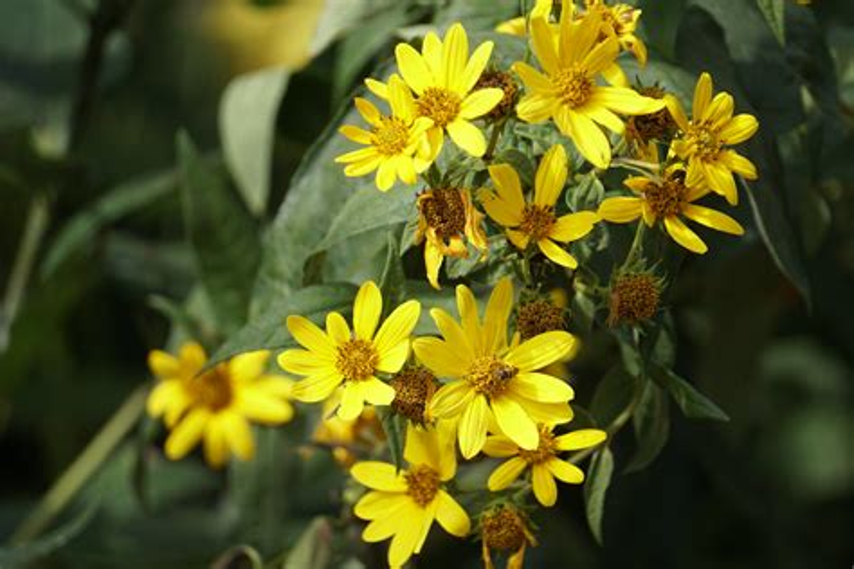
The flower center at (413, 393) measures 1.6 cm across.
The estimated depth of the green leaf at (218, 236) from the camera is 89.7 cm.
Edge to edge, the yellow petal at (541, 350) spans 0.9 cm.
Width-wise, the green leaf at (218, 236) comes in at 2.7 cm.
